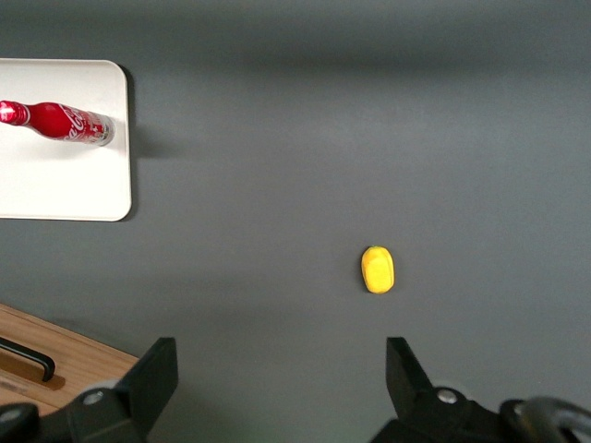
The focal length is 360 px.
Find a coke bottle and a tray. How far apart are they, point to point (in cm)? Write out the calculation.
Coke bottle: at (58, 123), depth ≈ 47.8 cm
Tray: at (65, 185), depth ≈ 61.2 cm
Offset across the image ≈ 10.6 cm
Depth offset = 61.2 − 47.8 = 13.4 cm
Straight-line distance = √(offset across the image² + depth offset²) = √(10.6² + 13.4²) = 17.1 cm
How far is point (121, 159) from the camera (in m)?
0.603
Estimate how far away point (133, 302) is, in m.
0.637
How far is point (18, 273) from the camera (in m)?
0.636
